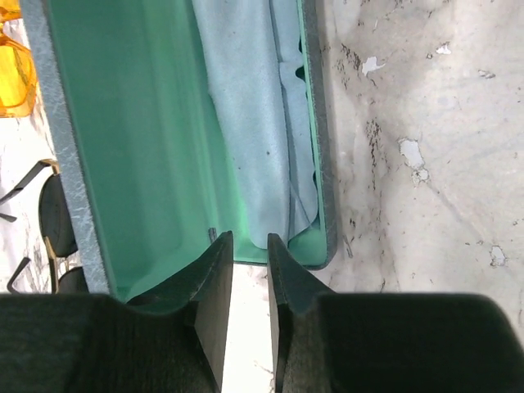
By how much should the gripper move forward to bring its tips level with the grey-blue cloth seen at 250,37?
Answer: 0.073 m.
